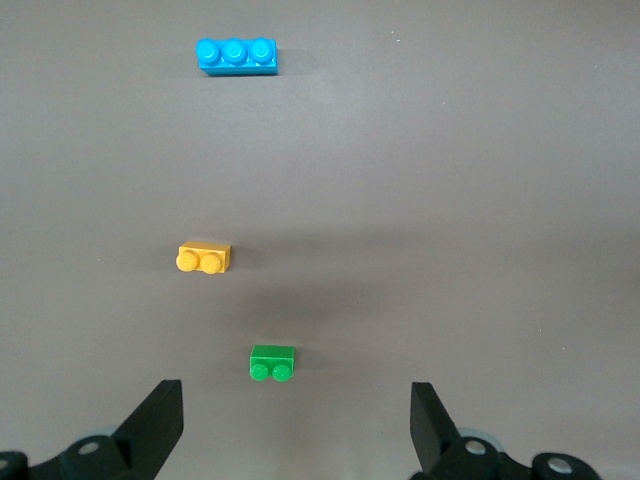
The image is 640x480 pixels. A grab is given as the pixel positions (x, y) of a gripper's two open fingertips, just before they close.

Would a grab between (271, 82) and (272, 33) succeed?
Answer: Yes

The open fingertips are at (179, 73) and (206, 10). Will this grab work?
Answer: No

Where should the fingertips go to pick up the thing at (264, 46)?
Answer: [[237, 35], [241, 80]]

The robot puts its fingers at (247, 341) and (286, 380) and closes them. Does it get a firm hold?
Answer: Yes

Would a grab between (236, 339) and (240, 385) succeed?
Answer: No

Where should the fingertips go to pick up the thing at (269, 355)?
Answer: [[246, 361], [300, 358]]

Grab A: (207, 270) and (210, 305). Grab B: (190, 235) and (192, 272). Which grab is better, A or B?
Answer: B

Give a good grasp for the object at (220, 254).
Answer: [[207, 234], [208, 276]]

